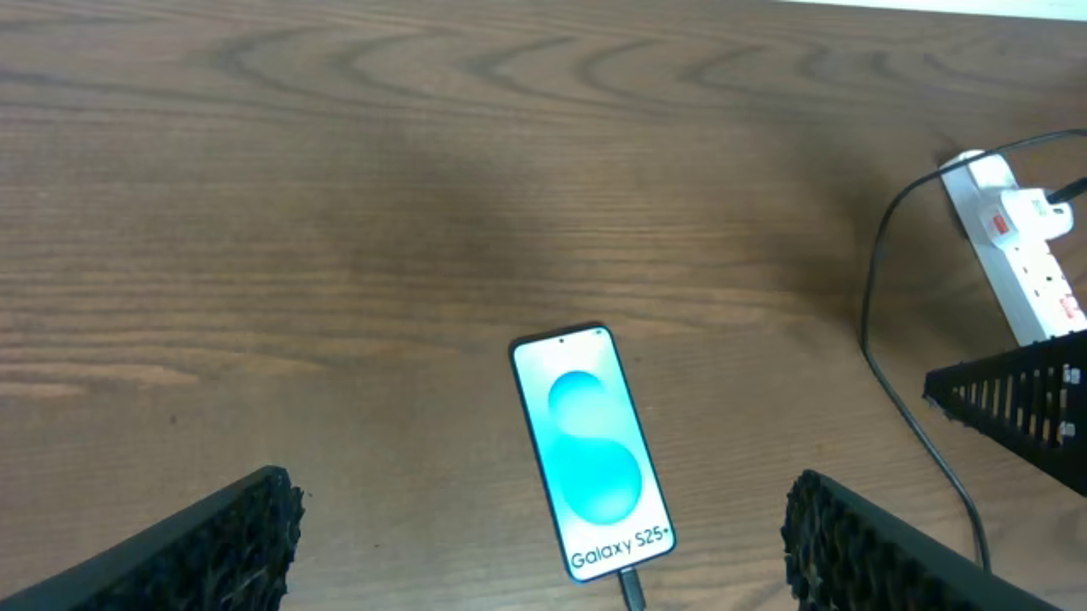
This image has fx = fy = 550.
<question>From the camera's viewpoint, should the white adapter be moved right or left to close the sideways gap to the phone? Return JSON.</question>
<answer>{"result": "left"}</answer>
<question>Would a leftward swipe starting at the phone, as seen by the camera, head toward the white adapter? Return JSON.</question>
<answer>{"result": "no"}</answer>
<question>If this photo were flipped upside down, would the white adapter appear below the phone? Return JSON.</question>
<answer>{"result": "yes"}</answer>
<question>If a scanner read this picture from top to bottom, which of the white adapter or the phone would get scanned last? Return JSON.</question>
<answer>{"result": "the phone"}</answer>
